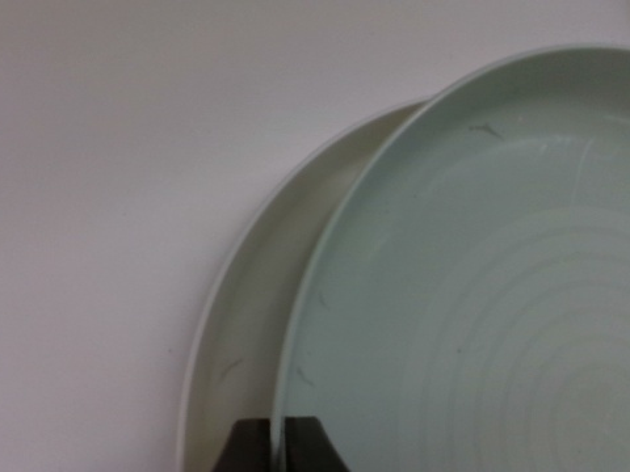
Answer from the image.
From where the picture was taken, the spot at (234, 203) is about 16.6 centimetres away.
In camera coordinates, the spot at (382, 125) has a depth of 17.3 centimetres.
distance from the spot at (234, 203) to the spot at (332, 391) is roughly 5.9 centimetres
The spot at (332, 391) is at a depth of 13.8 centimetres.
